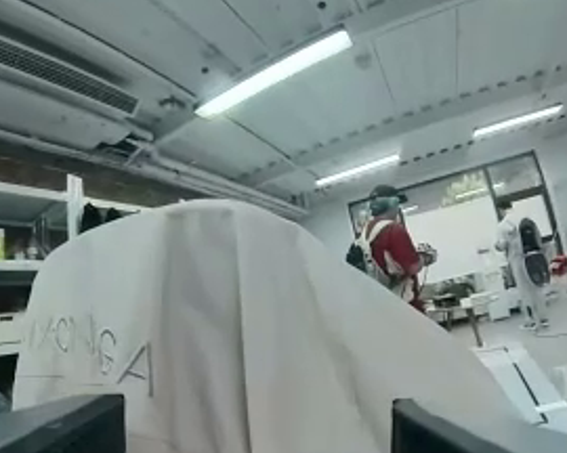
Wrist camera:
Query: Using depth, how far is the cloth at (219, 447) from the spot at pixel (475, 193)?
Result: Just about 5.41 m.
Query: From this vantage point, how far off is the spot at pixel (374, 141)?
Result: It's about 4.04 m away.
Query: Nearer to camera: the spot at pixel (421, 53), or the cloth at (219, 447)?
Result: The cloth at (219, 447) is in front.
Query: Camera-to-spot at pixel (196, 368) range?
Result: 0.15 m or so.
Query: Which has more distance from the camera: the spot at pixel (475, 193) or the spot at pixel (290, 305)?
Result: The spot at pixel (475, 193) lies farther out.
Query: ok so the spot at pixel (101, 164) and the spot at pixel (53, 321), which one is further away from the camera in this shot
Result: The spot at pixel (101, 164), I'd say.
Query: I'm wondering how far the spot at pixel (53, 321) is from the spot at pixel (421, 53).
Result: About 3.38 m.
